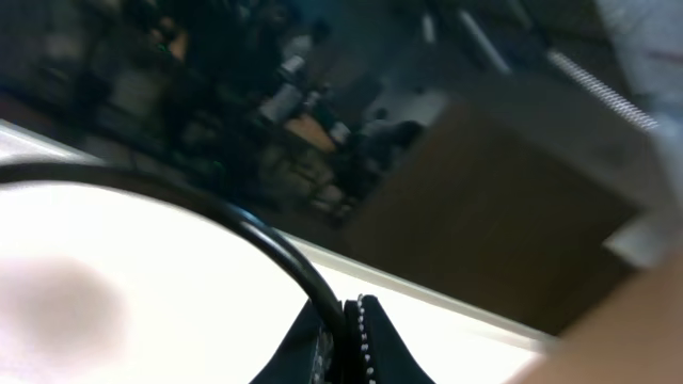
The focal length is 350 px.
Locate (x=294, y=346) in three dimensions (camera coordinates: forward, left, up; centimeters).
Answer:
(6.6, 0.9, -2.9)

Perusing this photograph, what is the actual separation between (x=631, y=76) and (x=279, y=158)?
7.015 ft

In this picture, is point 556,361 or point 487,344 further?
point 556,361

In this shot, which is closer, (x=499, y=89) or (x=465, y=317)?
(x=465, y=317)

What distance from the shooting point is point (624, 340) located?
0.725 meters

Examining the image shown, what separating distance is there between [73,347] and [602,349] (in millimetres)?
948

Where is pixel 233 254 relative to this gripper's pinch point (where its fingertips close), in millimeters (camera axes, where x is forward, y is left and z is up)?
(268, 115, -31)

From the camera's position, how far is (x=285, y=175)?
49.97 inches

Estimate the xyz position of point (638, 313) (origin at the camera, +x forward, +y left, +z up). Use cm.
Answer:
(72.6, -62.4, -25.5)

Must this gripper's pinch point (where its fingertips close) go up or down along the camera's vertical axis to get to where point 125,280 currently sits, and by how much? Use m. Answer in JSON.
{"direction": "down", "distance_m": 0.050}

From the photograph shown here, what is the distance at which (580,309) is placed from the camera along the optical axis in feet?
2.600

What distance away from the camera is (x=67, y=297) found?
0.317 metres

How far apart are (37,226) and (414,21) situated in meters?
1.238

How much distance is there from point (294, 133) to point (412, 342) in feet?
2.844

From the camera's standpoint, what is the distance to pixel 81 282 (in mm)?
315

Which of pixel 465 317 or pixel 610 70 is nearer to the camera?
pixel 465 317

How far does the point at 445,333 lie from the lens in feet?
2.021

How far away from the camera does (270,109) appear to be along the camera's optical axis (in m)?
1.210

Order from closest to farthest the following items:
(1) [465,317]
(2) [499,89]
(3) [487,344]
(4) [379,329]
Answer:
(4) [379,329], (1) [465,317], (3) [487,344], (2) [499,89]

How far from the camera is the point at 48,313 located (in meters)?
0.319

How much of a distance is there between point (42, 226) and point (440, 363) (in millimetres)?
655

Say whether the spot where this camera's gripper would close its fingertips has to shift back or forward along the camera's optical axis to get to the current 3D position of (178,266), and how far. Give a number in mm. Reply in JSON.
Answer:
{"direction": "forward", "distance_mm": 248}

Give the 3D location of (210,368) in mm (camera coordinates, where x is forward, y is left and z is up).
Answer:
(437, 169, -224)

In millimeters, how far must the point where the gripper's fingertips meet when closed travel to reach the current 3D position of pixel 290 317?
373

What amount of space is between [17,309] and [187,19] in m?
0.992

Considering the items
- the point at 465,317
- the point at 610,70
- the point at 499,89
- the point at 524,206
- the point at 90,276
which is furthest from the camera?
the point at 610,70

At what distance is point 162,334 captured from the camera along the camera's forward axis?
37.9cm
